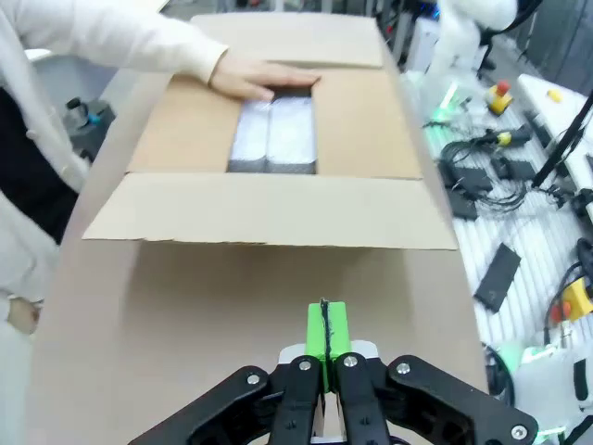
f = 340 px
what is distance between the open cardboard box at (270, 211) and pixel (475, 171)
Use centimetres.
62.7 centimetres
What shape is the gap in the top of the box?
The gap is roughly rectangular.
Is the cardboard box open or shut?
The cardboard box is partly open, with a gap between its flaps.
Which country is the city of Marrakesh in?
Marrakesh is in Morocco.
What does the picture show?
A person in a light long-sleeved top rests a hand on a cardboard box on a table, with a black and green gripper in front and robot equipment and cables to the right.
Say the depth of pixel (534, 279). Use centimetres.
57.8 centimetres
Which is farther out, pixel (194, 398) or pixel (94, 123)?
Pixel (94, 123)
